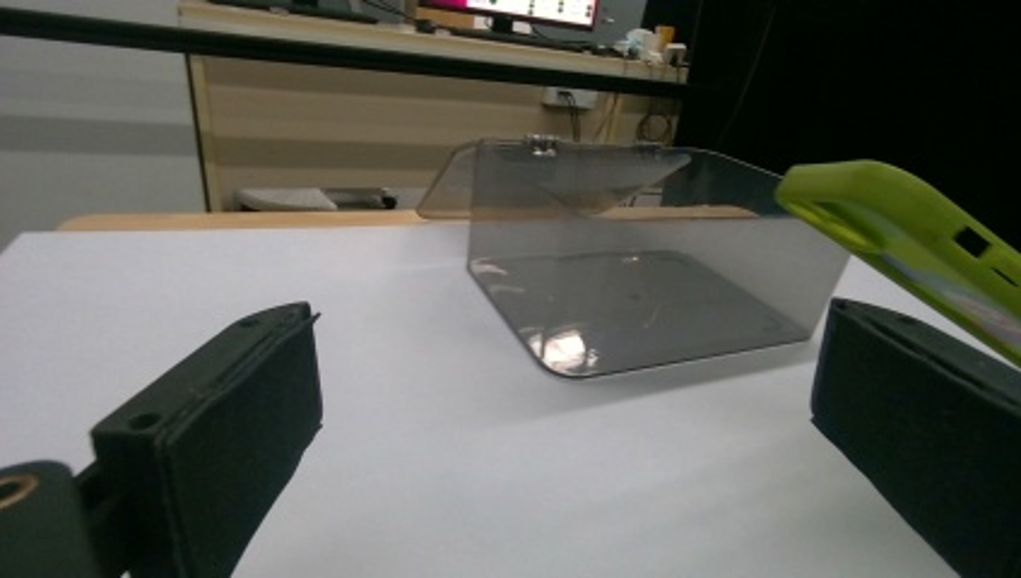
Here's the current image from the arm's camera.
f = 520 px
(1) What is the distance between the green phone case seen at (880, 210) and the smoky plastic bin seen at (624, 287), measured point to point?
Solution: 134 mm
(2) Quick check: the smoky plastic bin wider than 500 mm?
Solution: Nope
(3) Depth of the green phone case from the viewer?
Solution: 158 mm
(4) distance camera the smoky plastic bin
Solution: 279 mm
